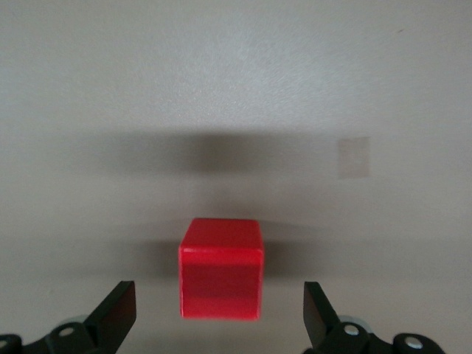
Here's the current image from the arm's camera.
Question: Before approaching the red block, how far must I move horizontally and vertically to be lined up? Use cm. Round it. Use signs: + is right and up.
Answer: (0, 2)

